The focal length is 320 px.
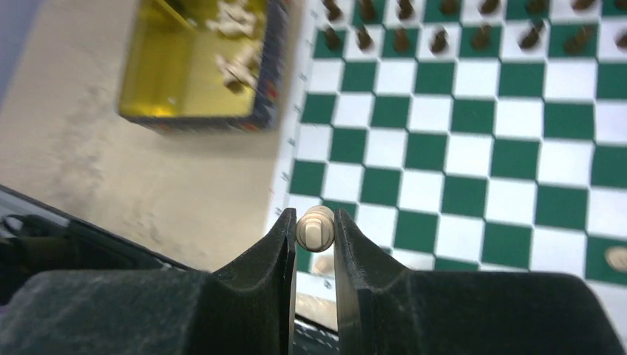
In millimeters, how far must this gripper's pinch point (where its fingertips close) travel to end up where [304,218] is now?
21

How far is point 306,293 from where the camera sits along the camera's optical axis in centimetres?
30.9

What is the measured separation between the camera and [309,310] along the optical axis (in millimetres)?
306

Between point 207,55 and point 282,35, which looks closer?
point 282,35

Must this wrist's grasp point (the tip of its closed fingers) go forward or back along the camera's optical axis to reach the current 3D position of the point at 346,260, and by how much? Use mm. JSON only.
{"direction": "back", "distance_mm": 62}

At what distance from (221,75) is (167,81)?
0.078 meters

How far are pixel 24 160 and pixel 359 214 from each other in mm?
499

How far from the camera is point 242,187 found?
13.71 inches

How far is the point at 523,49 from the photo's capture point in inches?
11.23

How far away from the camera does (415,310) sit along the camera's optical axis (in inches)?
1.33

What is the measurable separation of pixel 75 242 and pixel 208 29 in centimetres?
30.9

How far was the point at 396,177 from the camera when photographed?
301 mm

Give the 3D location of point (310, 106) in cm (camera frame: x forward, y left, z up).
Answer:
(33.8, 1.0, 8.1)

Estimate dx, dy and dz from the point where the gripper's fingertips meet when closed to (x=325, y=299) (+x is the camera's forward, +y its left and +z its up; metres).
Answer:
(0.153, -0.007, -0.095)

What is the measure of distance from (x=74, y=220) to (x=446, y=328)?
50.4 cm

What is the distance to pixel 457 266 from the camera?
27.4 cm

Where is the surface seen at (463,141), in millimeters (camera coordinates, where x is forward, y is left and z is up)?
(288, -130, 37)

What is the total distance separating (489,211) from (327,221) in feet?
0.666

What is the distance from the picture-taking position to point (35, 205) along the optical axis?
1.424ft

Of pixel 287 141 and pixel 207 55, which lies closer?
pixel 287 141

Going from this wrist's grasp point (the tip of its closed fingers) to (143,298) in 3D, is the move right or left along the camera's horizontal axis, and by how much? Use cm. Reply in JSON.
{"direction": "left", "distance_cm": 1.6}

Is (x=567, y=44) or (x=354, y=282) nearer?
(x=354, y=282)

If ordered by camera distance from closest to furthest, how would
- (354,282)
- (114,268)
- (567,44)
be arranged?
(354,282)
(567,44)
(114,268)

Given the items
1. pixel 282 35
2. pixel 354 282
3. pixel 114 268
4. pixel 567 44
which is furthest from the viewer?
pixel 114 268

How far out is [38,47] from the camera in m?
0.494

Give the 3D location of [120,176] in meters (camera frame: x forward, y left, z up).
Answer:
(0.403, 0.251, 0.008)

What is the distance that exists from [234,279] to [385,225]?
239 mm
